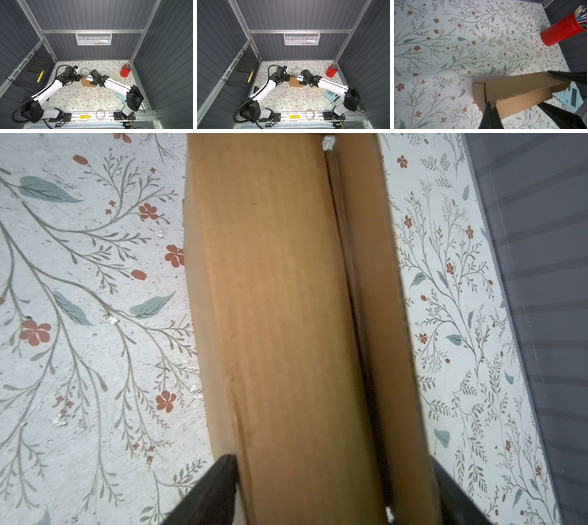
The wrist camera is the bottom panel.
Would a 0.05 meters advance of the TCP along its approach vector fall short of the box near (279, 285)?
No.

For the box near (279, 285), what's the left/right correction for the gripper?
0.6 inches to the left.

